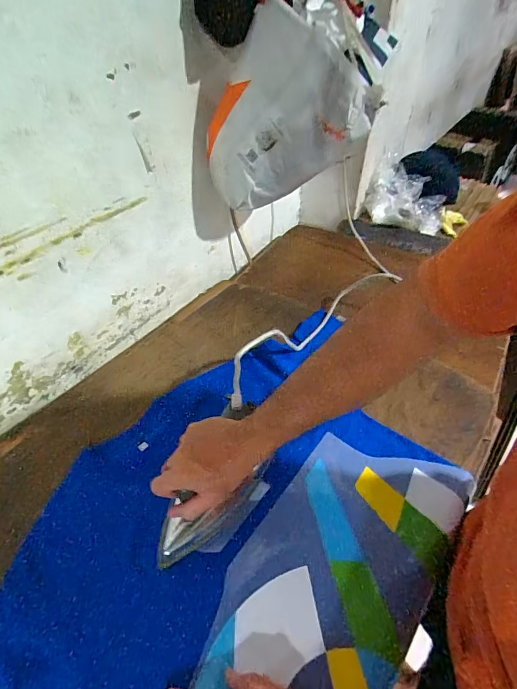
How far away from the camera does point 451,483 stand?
552mm

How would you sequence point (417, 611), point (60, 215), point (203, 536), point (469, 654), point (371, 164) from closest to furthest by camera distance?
point (469, 654), point (417, 611), point (203, 536), point (60, 215), point (371, 164)

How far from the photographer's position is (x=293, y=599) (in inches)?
17.94

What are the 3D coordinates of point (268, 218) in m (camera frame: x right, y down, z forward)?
(0.028, -0.364, 1.120)

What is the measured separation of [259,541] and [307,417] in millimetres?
206

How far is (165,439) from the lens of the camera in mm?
609

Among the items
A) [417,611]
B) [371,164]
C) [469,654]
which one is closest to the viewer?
[469,654]

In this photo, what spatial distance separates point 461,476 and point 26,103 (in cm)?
75.9

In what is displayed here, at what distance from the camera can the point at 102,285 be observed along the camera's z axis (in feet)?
2.257

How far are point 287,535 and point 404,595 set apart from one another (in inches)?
5.99

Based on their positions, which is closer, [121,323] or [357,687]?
[357,687]

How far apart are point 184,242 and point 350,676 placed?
0.741 meters

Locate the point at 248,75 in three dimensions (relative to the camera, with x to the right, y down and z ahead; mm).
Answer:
(-16, -431, 619)

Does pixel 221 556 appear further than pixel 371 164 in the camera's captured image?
No

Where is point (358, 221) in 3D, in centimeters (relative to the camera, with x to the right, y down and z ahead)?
(28.5, -35.2, 110.3)

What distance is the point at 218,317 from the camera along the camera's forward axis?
83.6 cm

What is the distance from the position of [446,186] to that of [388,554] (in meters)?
2.068

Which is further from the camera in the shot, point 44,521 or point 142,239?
point 142,239

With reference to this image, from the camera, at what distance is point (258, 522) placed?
0.523 m

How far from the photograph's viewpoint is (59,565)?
493 mm

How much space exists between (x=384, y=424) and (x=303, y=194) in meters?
0.716

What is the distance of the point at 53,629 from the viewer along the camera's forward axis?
1.484 feet

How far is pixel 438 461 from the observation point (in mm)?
572
